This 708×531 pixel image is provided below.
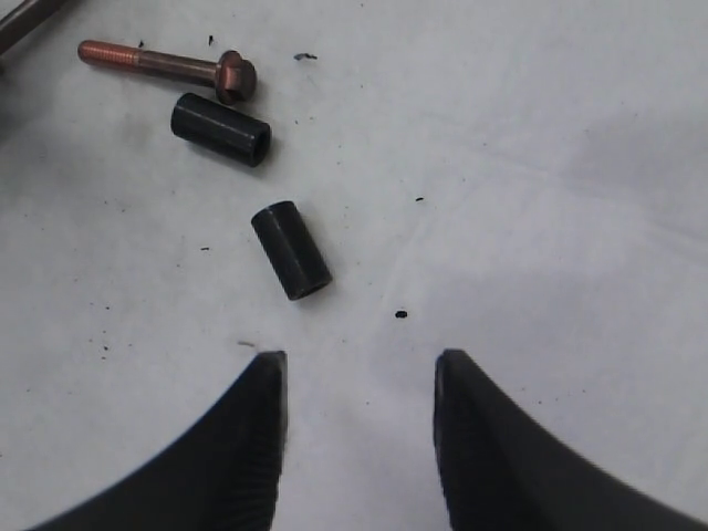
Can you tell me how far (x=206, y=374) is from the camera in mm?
212

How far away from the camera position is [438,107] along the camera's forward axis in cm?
21.7

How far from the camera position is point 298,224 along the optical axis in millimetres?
203

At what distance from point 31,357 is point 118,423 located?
0.045 meters

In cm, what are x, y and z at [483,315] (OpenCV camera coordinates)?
(4.8, 2.8, 20.6)

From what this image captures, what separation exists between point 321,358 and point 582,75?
0.150 meters

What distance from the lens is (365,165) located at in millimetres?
216

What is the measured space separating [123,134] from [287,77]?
72 millimetres

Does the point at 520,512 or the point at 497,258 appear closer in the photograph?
the point at 520,512

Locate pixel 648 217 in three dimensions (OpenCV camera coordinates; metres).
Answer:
(0.109, -0.009, 0.205)

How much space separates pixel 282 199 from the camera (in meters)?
0.218

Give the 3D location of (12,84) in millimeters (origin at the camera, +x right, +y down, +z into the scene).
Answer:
(-147, -67, 233)

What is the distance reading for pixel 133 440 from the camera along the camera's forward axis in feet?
0.692

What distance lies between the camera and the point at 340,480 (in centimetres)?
20.3

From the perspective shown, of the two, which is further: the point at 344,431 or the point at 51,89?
the point at 51,89

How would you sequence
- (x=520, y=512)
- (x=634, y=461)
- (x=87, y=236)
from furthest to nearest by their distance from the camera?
(x=87, y=236) → (x=634, y=461) → (x=520, y=512)

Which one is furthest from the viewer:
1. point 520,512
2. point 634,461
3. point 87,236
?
point 87,236

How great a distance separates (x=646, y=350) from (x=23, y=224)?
248mm

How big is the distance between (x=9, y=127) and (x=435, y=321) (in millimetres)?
195

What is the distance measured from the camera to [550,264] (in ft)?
0.676

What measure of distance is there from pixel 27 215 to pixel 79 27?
8.3cm

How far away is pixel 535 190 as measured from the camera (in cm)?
21.0

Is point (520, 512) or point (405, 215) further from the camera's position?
point (405, 215)
